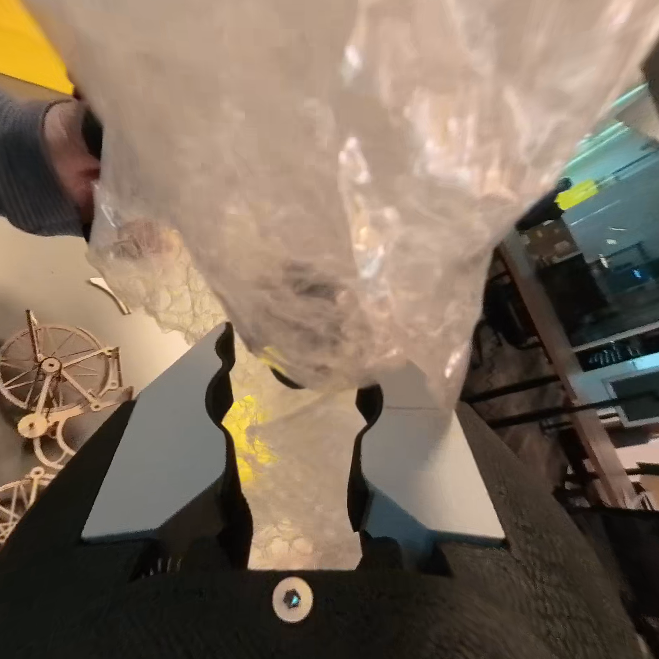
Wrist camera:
Question: Give me the range from the camera to the surface at 476,396. Use meters. No need to be exact. Just the number.
Answer: 2.6

Question: Tell me the distance from the viewpoint to the surface at 606,126. Use meters. No need to be exact. Just the number.
Answer: 5.0

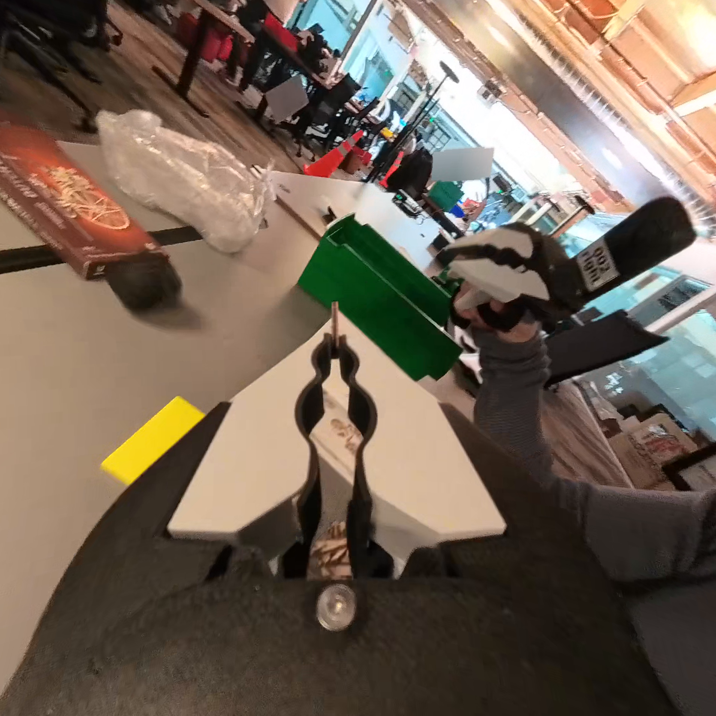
Question: Give me the range from the camera to the surface at 494,242. Use meters. No need to be exact. Just the number.
Answer: 0.3

Question: Tell me the distance from the viewpoint to the bin @ 378,304. Use meters. No need to be exact. Just the number.
Answer: 0.5

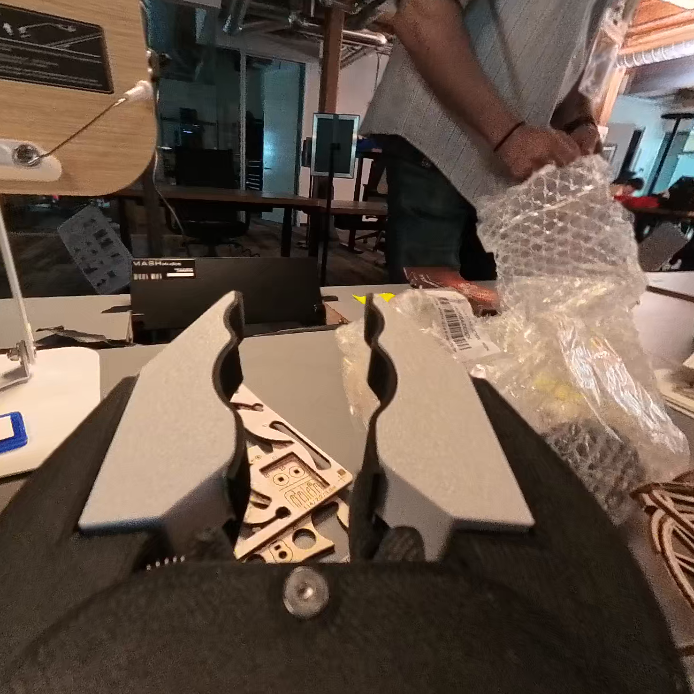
Question: Give me the range from the camera to the flat laser-cut wooden sheet @ 293,484. Use meters. No need to be exact. Just the number.
Answer: 0.2

Question: Tell me the distance from the viewpoint to the grey table @ 288,367. Use meters. No need to be exact. Just the number.
Answer: 0.3

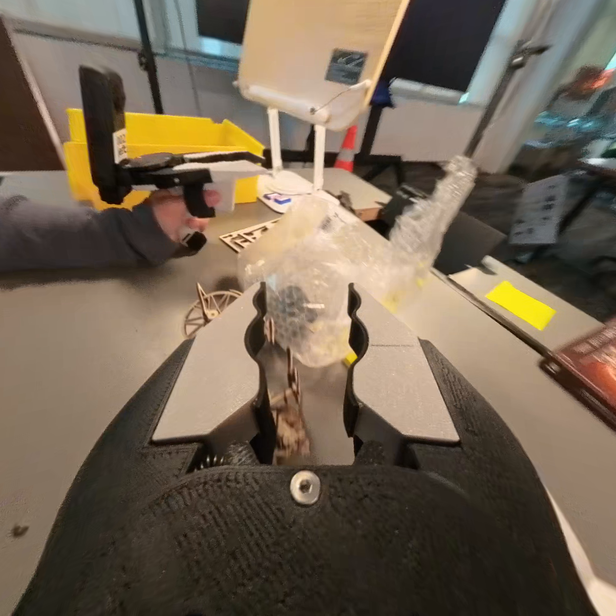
Question: Give me the range from the camera to the yellow note @ 520,303. Use meters. No need to be exact. Just the number.
Answer: 0.4

Question: Tell me the distance from the viewpoint to the desk lamp @ 300,180. Use meters. No need to be exact. Just the number.
Answer: 0.6

